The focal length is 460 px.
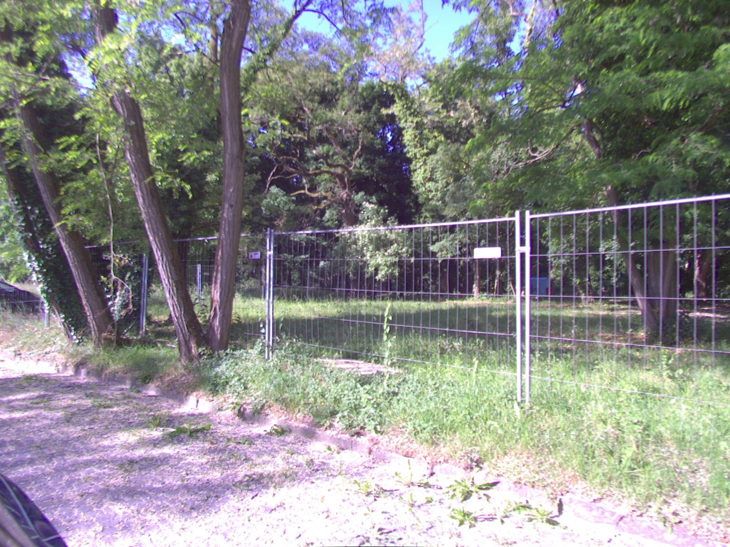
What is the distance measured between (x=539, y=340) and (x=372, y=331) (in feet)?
11.5

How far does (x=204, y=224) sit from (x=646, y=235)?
30.0 feet

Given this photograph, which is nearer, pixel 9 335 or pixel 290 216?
pixel 9 335

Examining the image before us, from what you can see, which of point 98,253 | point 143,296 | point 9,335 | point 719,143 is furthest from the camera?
point 98,253

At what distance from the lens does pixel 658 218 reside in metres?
8.92

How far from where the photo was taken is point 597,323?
12862mm

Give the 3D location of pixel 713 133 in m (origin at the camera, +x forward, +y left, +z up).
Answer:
(5.92, -4.62, 1.81)

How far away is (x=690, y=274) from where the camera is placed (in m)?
27.0

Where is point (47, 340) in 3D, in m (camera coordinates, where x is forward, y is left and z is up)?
(8.87, 6.07, -1.24)

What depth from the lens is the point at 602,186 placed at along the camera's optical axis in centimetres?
664

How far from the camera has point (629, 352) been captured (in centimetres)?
753

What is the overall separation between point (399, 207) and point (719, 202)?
83.1ft

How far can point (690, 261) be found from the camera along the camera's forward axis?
26283mm

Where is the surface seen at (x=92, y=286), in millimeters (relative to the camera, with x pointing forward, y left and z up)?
(7380, 4351, -207)

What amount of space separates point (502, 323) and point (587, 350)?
14.2ft

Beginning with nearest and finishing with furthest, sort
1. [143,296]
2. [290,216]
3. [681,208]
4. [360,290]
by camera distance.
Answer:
[681,208], [143,296], [290,216], [360,290]

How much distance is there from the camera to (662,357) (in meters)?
6.72

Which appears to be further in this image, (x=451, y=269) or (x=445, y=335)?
(x=451, y=269)

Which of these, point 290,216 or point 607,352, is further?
point 290,216

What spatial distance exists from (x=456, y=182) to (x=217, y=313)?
23.9 meters

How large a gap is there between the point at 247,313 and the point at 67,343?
842cm

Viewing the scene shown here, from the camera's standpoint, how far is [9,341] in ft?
30.6

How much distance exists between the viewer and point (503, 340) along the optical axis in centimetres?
878
